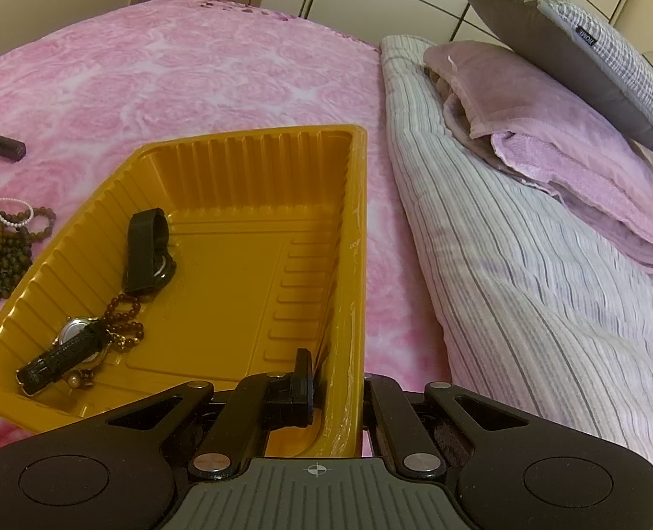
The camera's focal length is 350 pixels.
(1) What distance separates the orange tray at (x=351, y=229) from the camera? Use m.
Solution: 0.163m
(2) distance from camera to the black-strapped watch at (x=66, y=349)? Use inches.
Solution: 6.1in
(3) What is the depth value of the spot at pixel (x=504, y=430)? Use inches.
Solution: 2.3in
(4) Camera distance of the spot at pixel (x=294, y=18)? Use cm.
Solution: 103.8cm
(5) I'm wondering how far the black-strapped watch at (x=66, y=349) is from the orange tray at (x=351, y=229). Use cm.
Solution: 16.7cm
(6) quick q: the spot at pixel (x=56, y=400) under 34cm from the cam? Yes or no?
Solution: yes
